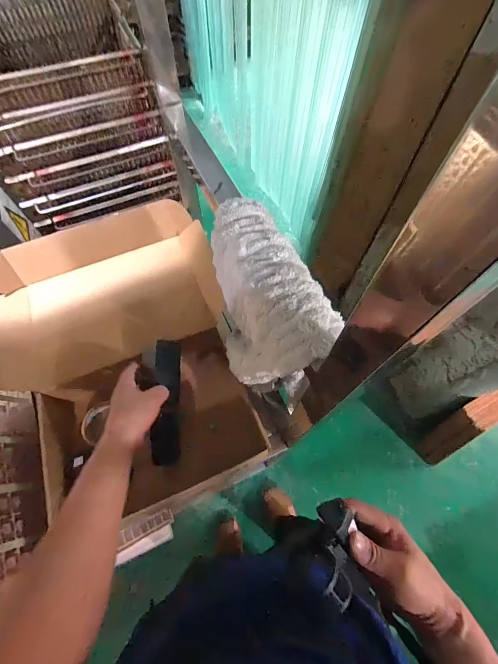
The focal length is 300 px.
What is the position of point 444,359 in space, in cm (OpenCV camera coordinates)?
(68.2, 9.7, 104.5)

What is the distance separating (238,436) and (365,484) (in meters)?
1.033

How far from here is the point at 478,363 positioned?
931mm

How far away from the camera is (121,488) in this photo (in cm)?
39.3

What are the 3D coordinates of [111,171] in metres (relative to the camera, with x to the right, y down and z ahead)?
(-0.358, -0.418, 0.782)

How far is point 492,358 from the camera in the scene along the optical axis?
0.876m

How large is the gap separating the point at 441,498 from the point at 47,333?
1.545 metres

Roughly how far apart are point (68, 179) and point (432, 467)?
1.652 metres

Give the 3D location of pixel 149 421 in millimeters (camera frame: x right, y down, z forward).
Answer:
(-146, 132, 441)

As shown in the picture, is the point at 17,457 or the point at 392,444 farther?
the point at 392,444

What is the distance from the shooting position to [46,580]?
1.023 feet

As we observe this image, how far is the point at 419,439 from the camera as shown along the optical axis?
131.2 cm

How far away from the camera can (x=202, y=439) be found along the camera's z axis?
0.605 m

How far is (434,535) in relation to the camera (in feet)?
3.936

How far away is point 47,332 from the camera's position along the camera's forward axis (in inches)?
23.40

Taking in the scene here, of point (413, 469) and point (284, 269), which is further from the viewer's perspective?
point (413, 469)

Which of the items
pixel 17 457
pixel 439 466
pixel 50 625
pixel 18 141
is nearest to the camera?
pixel 50 625

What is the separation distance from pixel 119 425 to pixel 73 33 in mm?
1144

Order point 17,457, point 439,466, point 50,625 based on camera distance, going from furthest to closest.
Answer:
point 439,466 > point 17,457 > point 50,625

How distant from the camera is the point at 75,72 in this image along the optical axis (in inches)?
25.99

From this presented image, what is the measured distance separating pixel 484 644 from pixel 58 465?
0.612 metres

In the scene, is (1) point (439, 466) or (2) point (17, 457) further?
(1) point (439, 466)

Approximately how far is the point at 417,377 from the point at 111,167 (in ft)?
4.167
